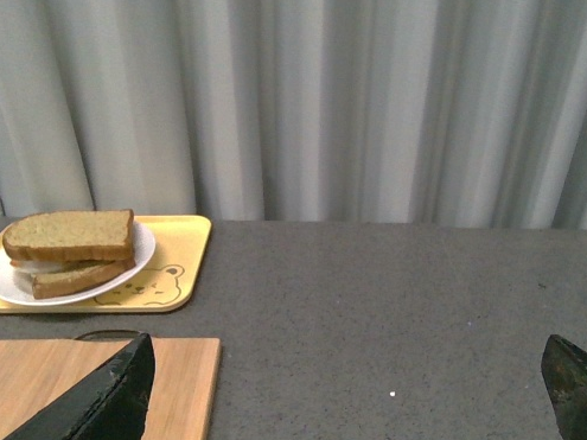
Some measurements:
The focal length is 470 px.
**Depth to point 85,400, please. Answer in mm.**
roughly 76 millimeters

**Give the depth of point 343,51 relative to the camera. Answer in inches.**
roughly 26.2 inches

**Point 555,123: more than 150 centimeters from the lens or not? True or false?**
false

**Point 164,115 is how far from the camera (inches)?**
roughly 27.0 inches

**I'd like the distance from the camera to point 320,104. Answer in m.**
roughly 0.676 meters

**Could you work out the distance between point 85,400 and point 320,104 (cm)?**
roughly 63.4 centimeters

